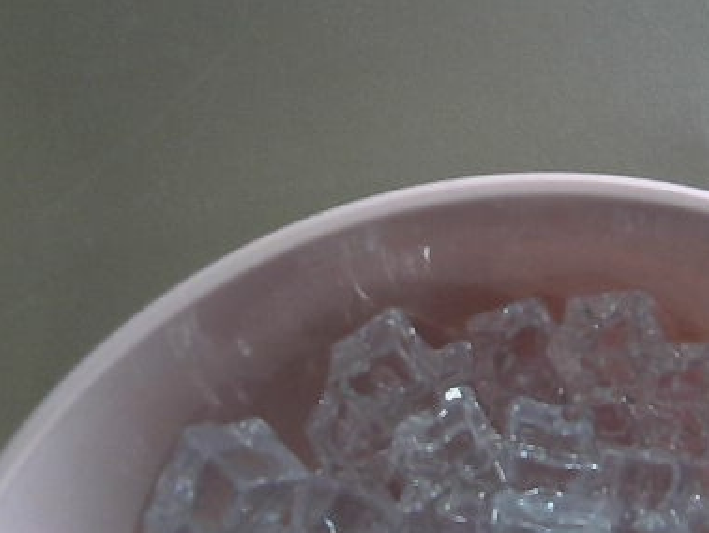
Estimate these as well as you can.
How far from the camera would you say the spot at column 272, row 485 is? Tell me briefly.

The camera sees the spot at column 272, row 485 at a depth of 19.2 cm.

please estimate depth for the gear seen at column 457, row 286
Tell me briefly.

I'd need a view that shows the gear, and this one doesn't.

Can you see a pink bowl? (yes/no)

Yes.

